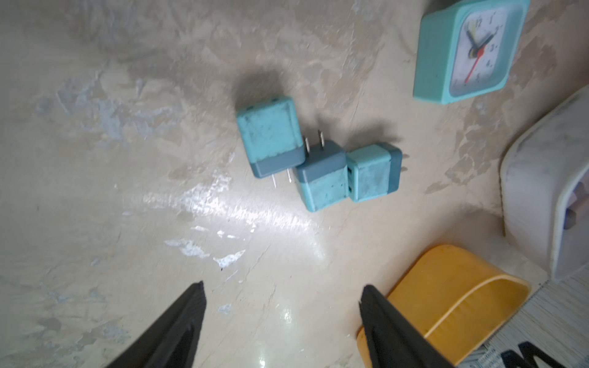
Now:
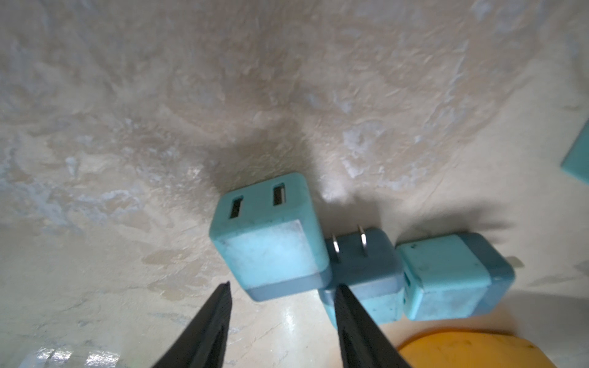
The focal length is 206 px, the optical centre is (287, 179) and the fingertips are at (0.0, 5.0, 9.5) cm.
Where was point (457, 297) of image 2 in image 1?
[377, 172]
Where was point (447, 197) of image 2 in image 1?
[363, 117]
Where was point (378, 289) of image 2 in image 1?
[332, 165]
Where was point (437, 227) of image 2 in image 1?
[362, 140]
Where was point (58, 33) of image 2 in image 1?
[156, 1]
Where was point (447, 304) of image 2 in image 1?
[373, 180]
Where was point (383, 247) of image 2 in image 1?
[332, 146]
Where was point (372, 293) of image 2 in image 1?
[330, 168]
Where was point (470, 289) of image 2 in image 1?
[382, 164]
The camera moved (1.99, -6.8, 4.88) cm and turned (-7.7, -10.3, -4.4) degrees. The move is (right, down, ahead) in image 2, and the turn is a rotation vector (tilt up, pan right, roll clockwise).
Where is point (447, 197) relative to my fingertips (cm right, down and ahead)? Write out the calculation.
Same point in image 1: (363, 117)
Lens distortion: small
Corrected for the turn = (363, 117) rotated by (7.7, 10.3, 4.4) degrees = (421, 86)
Parallax in y = 86 - 197 = -111 px
Pixels from centre = 86 - 179 = -93 px
Depth = (focal length · move down - pixels from centre · move ahead) / parallax = (206 · (-6.8) - (-93) · 4.88) / (-111) = (-1400.8 - (-453.84)) / (-111) = -946.96 / (-111) = 8.5 cm
Right of the camera = (x - centre x) · depth / focal length = (447 - 287) · 8.5 / 206 = 6.6 cm
Down from the camera = (y - centre y) · depth / focal length = (197 - 179) · 8.5 / 206 = 0.7 cm
From the fingertips = (right, down, depth) - fingertips = (6.6, 0.7, 8.5) - (0.0, 5.0, 9.5) = (6.6, -4.3, -1.0) cm
Between the fingers? no
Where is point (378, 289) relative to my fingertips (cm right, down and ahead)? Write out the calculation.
Same point in image 1: (332, 165)
Lens distortion: small
Corrected for the turn = (332, 165) rotated by (7.7, 10.3, 4.4) degrees = (376, 140)
Parallax in y = 140 - 289 = -149 px
Pixels from centre = 140 - 179 = -39 px
Depth = (focal length · move down - pixels from centre · move ahead) / parallax = (206 · (-6.8) - (-39) · 4.88) / (-149) = (-1400.8 - (-190.32)) / (-149) = -1210.48 / (-149) = 8.1 cm
Right of the camera ≈ 3.6 cm
Down from the camera ≈ 4.1 cm
From the fingertips = (right, down, depth) - fingertips = (3.6, 4.1, 8.1) - (0.0, 5.0, 9.5) = (3.6, -0.9, -1.4) cm
Between the fingers? maybe
